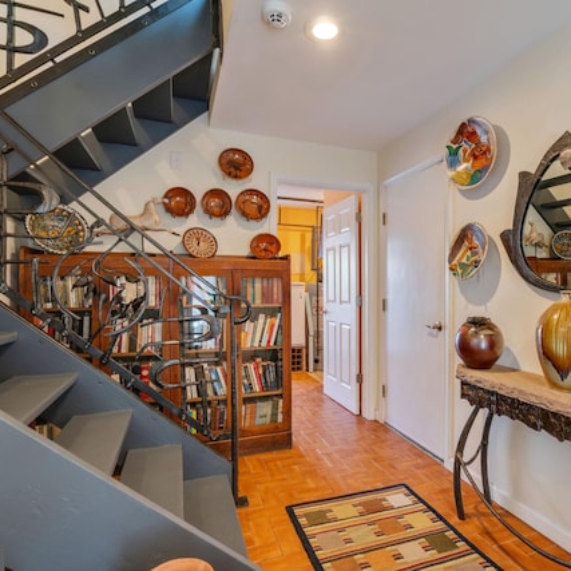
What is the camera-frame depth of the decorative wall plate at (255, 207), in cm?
306.4
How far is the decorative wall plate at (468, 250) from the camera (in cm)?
233.8
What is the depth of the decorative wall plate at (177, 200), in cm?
286.3
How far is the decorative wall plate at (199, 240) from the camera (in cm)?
287.3
